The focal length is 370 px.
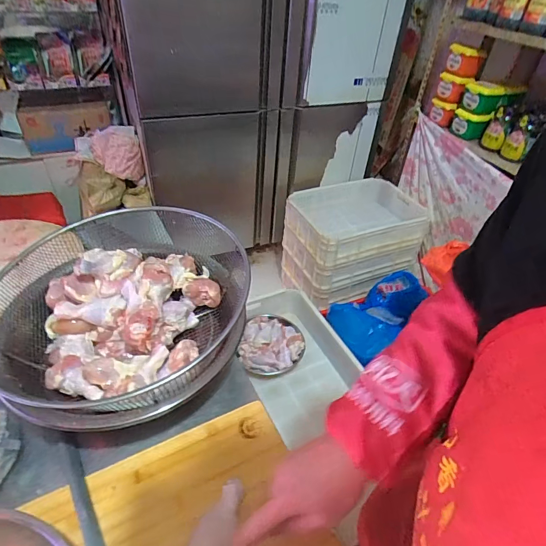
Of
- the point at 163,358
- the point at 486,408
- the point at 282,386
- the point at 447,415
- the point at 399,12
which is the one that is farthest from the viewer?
the point at 399,12

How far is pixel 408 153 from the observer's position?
66.68 inches

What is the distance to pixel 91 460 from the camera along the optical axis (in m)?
0.535

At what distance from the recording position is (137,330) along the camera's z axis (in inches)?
21.73

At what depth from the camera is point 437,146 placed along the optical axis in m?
1.560

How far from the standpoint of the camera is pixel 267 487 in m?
0.508

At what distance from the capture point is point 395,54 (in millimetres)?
1738

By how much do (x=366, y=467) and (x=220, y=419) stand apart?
0.895 feet

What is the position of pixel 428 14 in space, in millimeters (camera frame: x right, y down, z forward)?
(792, -1315, 1891)

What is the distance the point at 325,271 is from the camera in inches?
69.22

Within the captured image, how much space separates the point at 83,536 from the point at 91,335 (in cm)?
28.0

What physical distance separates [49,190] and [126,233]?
1.321 m

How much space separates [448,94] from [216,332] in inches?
54.80

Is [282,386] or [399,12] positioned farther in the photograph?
[399,12]

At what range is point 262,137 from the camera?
1.771m

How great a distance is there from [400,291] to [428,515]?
130.1cm

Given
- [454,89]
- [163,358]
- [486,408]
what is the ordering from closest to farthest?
[486,408] < [163,358] < [454,89]

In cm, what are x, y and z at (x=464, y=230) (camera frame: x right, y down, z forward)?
(77.1, -17.1, 149.4)

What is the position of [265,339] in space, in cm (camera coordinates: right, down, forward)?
(-2.4, 22.3, 124.3)

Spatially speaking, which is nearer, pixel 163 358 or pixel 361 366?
pixel 163 358

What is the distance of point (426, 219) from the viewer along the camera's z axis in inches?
71.46

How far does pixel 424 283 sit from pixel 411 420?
5.202ft

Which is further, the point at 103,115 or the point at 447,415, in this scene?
the point at 103,115
